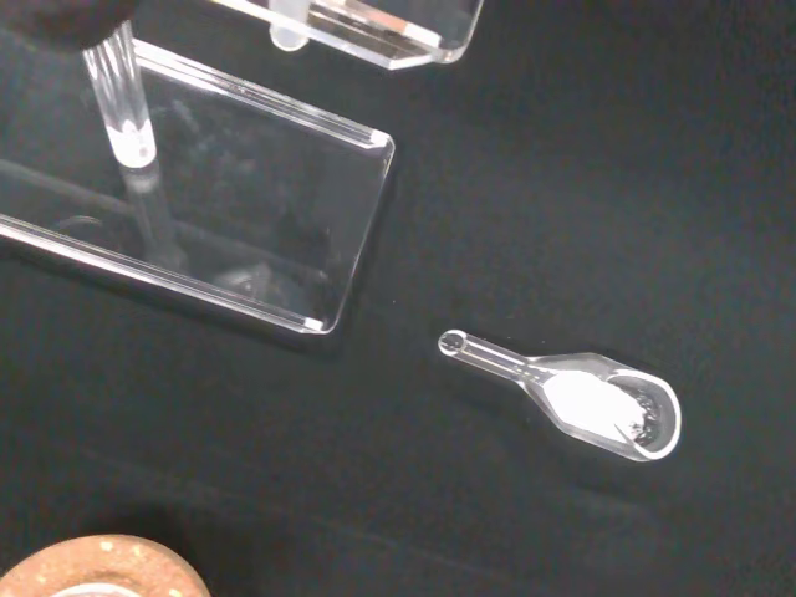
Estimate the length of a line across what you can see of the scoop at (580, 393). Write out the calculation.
True span: about 10.8 cm
Edge pixels: (439, 337), (680, 433)
Span in pixels = sqrt((680 - 439)^2 + (433 - 337)^2) = 259 px
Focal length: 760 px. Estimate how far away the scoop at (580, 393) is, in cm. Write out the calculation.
Distance = focal length * true span / span in pixels = 760 * 10.8 / 259 = 31.7 cm
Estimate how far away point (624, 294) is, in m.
0.347
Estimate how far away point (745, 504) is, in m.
0.332
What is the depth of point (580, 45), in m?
0.380
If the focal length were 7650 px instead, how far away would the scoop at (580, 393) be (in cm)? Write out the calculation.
Distance = focal length * true span / span in pixels = 7650 * 10.8 / 259 = 319.0 cm
